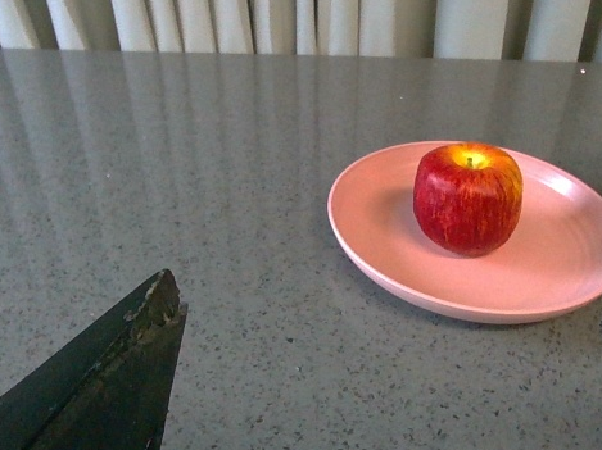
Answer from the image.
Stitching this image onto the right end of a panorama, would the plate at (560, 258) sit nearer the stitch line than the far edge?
No
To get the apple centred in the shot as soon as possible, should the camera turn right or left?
Right
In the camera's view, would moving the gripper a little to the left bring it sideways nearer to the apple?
No
